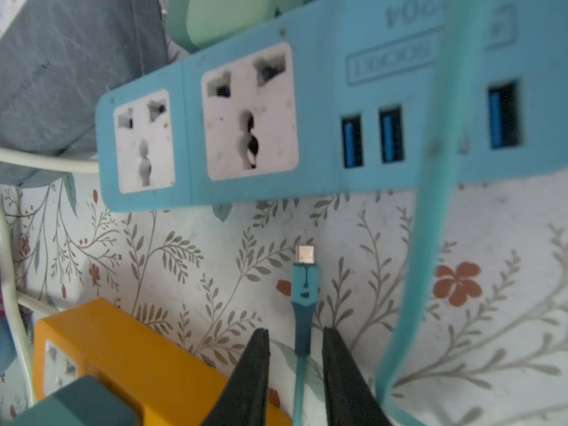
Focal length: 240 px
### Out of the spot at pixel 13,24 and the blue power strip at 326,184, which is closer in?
It looks like the blue power strip at 326,184 is nearer.

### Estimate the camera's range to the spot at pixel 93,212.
About 17.2 centimetres.

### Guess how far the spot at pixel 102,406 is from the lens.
Its depth is about 10.7 centimetres.

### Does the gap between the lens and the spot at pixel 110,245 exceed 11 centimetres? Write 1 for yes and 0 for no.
1

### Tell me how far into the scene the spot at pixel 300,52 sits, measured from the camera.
Depth: 6.5 centimetres.

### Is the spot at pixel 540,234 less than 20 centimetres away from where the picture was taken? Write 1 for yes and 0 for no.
1

